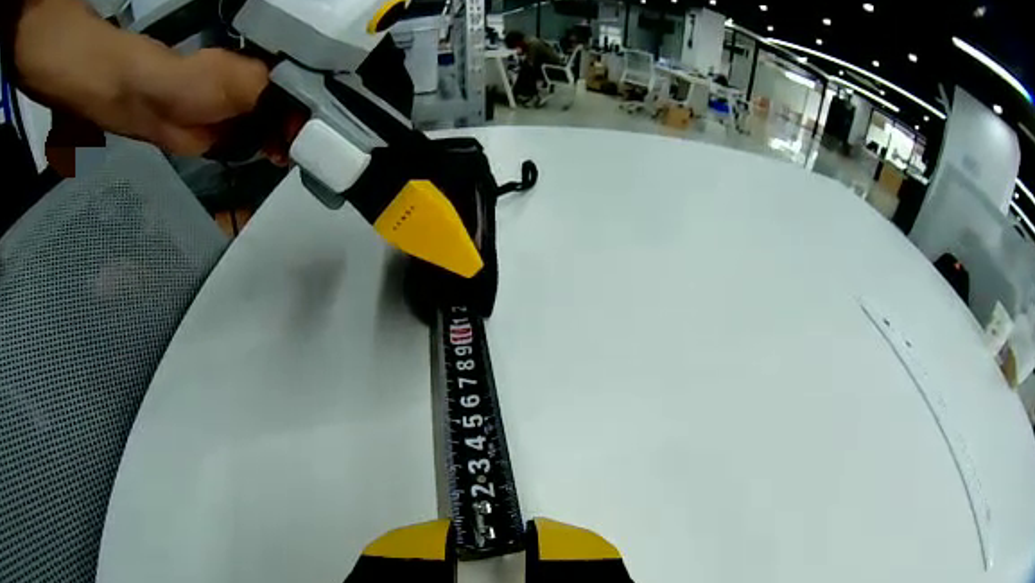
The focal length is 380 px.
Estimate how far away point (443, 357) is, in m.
0.17
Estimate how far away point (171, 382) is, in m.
0.17
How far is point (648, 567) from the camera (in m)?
0.12
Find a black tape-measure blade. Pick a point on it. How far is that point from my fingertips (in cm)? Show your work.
Where the fingertips would meet: pixel (504, 507), depth ≈ 12.5 cm
Black tape-measure blade: pixel (481, 487), depth ≈ 12.0 cm
Ahead = object depth − fingertip depth = 12.0 − 12.5 = -0.5 cm
Right of the fingertips ≈ -0.8 cm
Down from the fingertips ≈ -1.0 cm
Distance = √(ahead² + right² + down²) = √((-0.5)² + (-0.8)² + (-1.0)²) = 1.4 cm
